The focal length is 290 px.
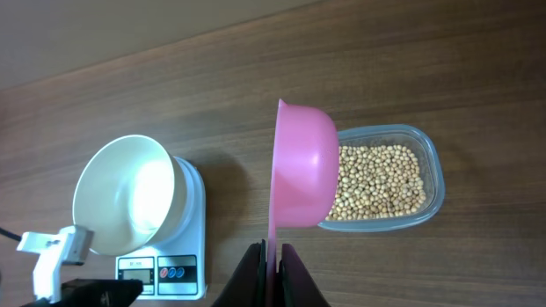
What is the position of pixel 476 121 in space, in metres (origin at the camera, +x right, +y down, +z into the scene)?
(0.275, -0.043, 0.381)

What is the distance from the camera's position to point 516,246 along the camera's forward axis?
0.328 meters

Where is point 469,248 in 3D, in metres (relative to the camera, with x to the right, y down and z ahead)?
(0.237, 0.114, 0.340)

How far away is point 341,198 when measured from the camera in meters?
0.342

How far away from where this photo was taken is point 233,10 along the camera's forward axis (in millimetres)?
527

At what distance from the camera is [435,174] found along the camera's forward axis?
12.24 inches

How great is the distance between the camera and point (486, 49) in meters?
0.406

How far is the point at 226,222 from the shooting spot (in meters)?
0.439

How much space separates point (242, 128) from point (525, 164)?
39.2 centimetres

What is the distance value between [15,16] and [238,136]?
467 millimetres

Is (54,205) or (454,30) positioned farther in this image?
(54,205)

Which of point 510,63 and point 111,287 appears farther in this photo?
point 510,63

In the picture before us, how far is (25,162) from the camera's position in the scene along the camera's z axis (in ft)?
2.021

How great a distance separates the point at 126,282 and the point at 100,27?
0.475 m

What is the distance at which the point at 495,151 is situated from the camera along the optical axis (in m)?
0.364

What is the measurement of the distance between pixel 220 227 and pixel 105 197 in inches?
7.19

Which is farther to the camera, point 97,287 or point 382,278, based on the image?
point 382,278
